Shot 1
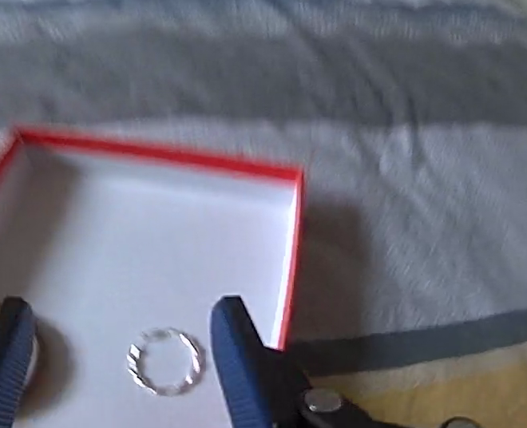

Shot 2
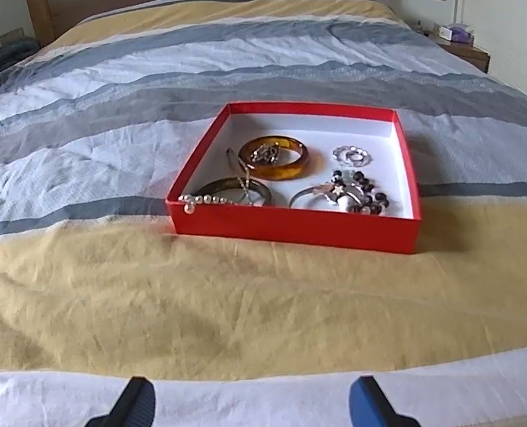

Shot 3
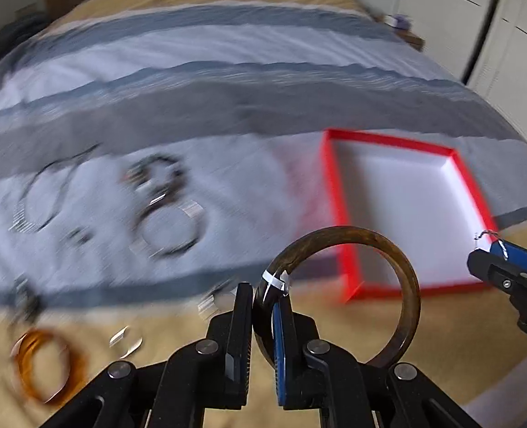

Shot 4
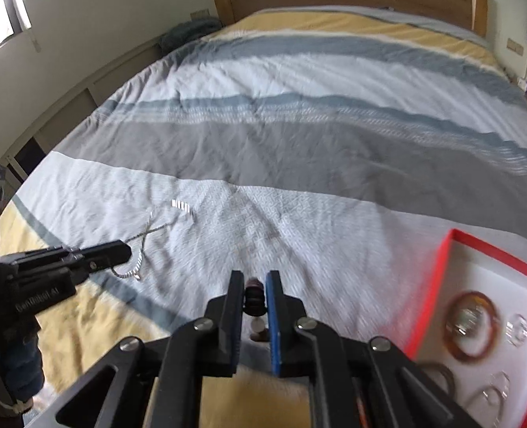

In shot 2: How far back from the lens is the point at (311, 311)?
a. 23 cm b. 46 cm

a

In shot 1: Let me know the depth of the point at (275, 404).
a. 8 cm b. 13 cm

a

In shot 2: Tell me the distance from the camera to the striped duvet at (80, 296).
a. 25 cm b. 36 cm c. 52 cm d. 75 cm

a

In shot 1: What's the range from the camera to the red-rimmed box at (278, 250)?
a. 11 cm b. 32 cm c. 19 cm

b

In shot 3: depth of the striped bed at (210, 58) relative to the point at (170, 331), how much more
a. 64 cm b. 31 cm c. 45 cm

b

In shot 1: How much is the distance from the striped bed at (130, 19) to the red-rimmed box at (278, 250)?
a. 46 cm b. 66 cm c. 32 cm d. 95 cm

c

